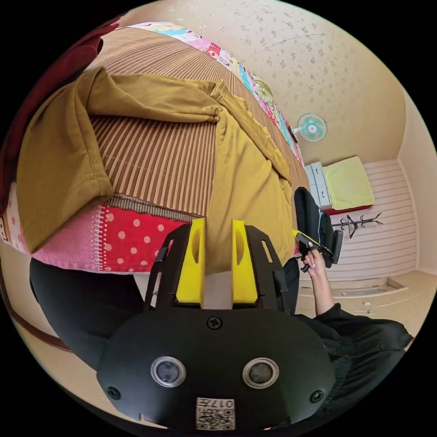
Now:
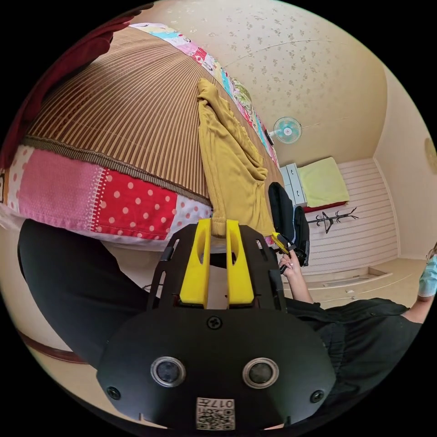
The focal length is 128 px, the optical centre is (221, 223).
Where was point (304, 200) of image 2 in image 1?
[329, 202]
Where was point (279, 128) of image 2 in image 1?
[303, 124]
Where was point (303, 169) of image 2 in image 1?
[329, 168]
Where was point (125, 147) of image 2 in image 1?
[126, 173]
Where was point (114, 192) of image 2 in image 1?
[119, 233]
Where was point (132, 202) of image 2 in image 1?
[141, 241]
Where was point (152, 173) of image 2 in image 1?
[162, 204]
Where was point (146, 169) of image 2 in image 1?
[154, 200]
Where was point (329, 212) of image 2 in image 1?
[354, 216]
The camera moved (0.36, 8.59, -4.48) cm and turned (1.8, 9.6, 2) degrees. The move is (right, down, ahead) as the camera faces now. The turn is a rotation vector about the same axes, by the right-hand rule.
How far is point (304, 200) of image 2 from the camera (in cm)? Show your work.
In image 1: (329, 202)
Lens distortion: too large to triangulate
Depth by eye ≈ 305.7 cm
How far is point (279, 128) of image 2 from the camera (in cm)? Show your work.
In image 1: (303, 124)
Lens distortion: too large to triangulate
Depth by eye ≈ 196.1 cm
